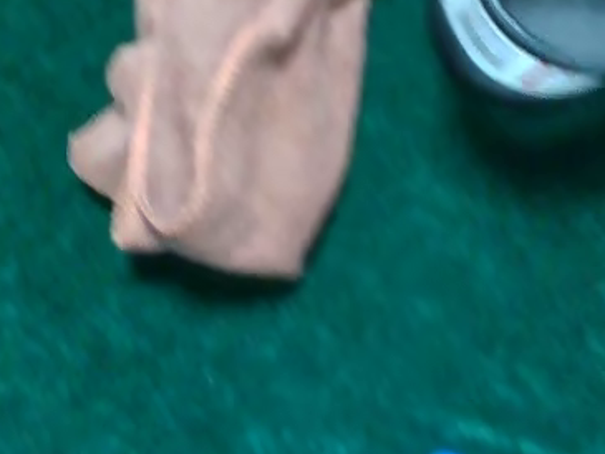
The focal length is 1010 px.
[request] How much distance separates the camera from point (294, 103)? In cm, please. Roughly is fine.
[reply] 38 cm
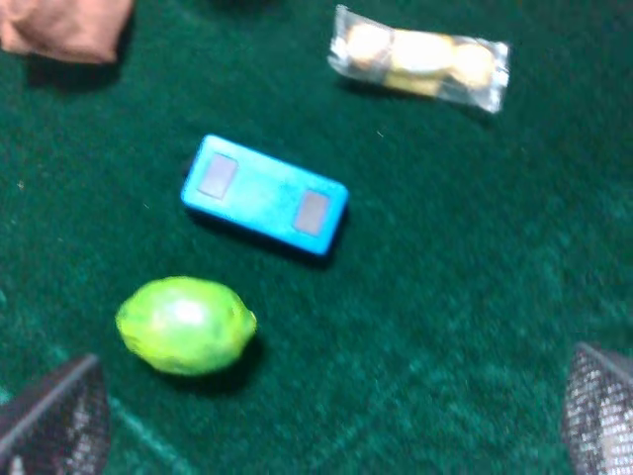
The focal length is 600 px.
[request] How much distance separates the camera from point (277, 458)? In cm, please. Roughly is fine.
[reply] 44 cm
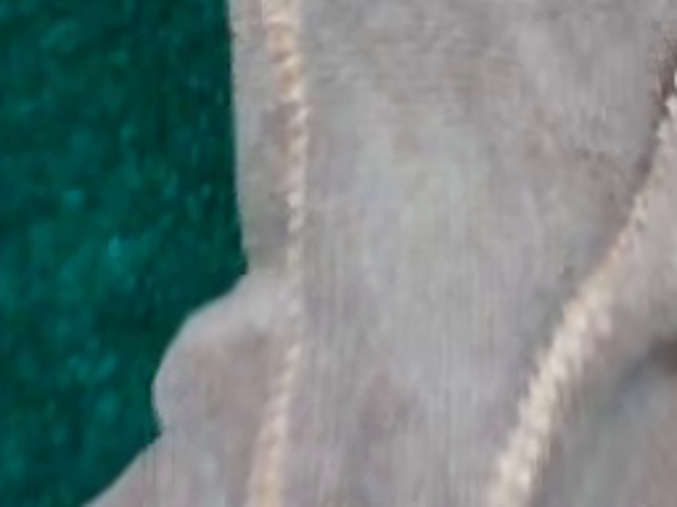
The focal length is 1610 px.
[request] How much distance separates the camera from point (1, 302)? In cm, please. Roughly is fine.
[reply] 22 cm
